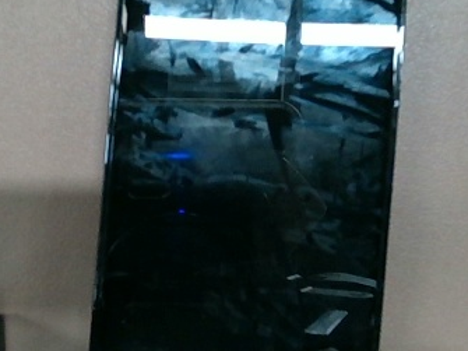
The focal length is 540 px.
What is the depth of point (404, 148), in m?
0.140
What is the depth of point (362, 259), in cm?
13.1
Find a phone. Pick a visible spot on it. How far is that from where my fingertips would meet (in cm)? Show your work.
Where the fingertips would meet: at (166, 327), depth ≈ 16.4 cm
Phone: at (256, 74), depth ≈ 13.0 cm
Forward = object depth - fingertip depth = 13.0 - 16.4 = -3.4 cm
Right of the fingertips ≈ 2.4 cm
Down from the fingertips ≈ -7.4 cm
Straight-line distance = √(forward² + right² + down²) = √((-3.4)² + 2.4² + (-7.4)²) = 8.5 cm
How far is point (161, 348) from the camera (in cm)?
13.0
